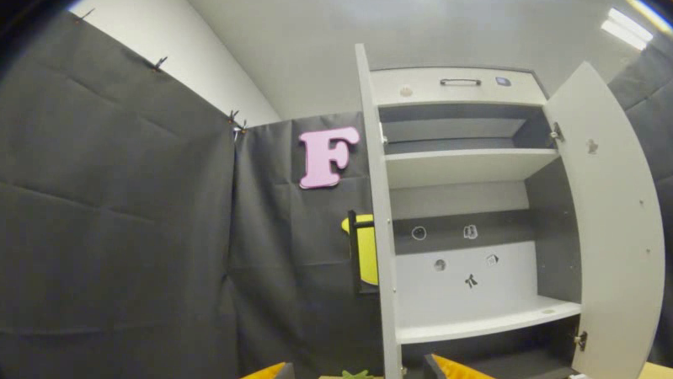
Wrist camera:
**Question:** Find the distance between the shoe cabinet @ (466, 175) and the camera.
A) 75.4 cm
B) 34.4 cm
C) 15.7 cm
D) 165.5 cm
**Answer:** A) 75.4 cm

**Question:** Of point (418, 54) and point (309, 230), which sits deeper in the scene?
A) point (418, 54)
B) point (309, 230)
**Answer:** A) point (418, 54)

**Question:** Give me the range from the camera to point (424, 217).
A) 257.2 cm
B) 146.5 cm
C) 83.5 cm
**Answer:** C) 83.5 cm

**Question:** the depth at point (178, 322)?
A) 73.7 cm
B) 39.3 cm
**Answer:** A) 73.7 cm

